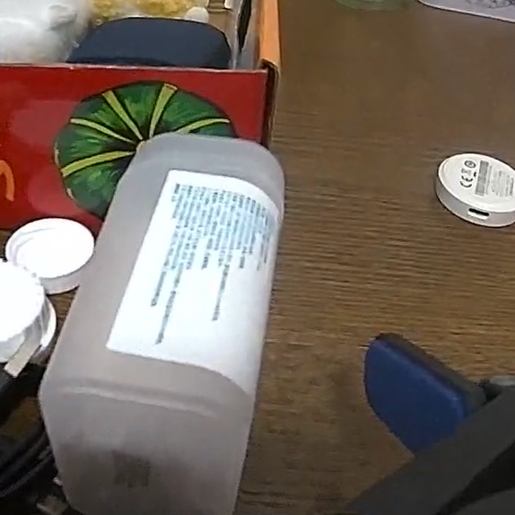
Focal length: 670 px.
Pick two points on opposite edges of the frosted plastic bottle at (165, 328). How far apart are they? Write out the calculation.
Actual span ≈ 4.0 cm
Opposite edges: (68, 314), (262, 343)
Span in the image = √((262 - 68)² + (343 - 314)²) = 196 px
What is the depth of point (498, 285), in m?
0.22
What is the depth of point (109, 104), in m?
0.21
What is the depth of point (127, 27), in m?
0.33
